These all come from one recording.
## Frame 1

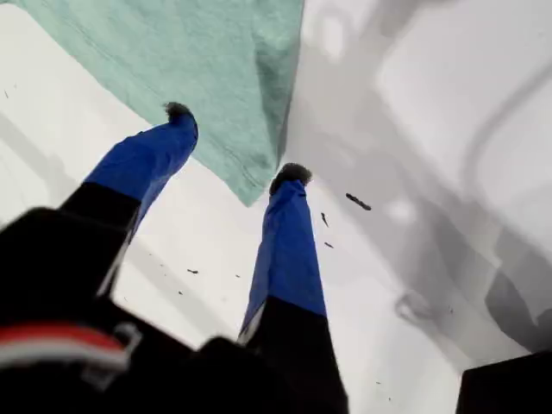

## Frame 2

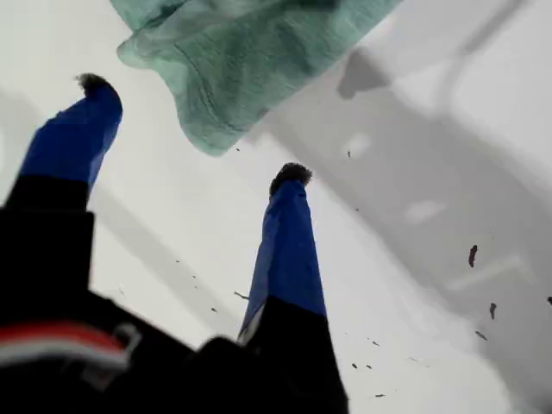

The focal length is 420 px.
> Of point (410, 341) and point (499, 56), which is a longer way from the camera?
Of point (410, 341) and point (499, 56), the one farther from the camera is point (410, 341).
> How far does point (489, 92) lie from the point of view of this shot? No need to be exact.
Point (489, 92) appears at a camera distance of 14 centimeters.
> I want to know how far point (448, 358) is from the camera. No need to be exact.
The estimated depth of point (448, 358) from the camera is 22 centimeters.
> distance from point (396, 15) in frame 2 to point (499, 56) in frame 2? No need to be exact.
Point (499, 56) in frame 2 lies at a distance from point (396, 15) in frame 2 of about 3 centimeters.
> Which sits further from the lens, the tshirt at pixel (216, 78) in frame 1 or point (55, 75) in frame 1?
Between point (55, 75) in frame 1 and the tshirt at pixel (216, 78) in frame 1, the more distant from the lens is point (55, 75) in frame 1.
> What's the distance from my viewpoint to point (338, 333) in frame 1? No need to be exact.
Point (338, 333) in frame 1 appears at a camera distance of 27 centimeters.
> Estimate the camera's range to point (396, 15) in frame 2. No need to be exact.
The camera sees point (396, 15) in frame 2 at a depth of 13 centimeters.
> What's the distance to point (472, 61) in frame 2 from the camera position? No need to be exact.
The z-distance from the camera to point (472, 61) in frame 2 is 13 centimeters.
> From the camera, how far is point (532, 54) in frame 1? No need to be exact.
The estimated depth of point (532, 54) in frame 1 from the camera is 17 centimeters.
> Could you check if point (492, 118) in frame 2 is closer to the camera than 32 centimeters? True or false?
True
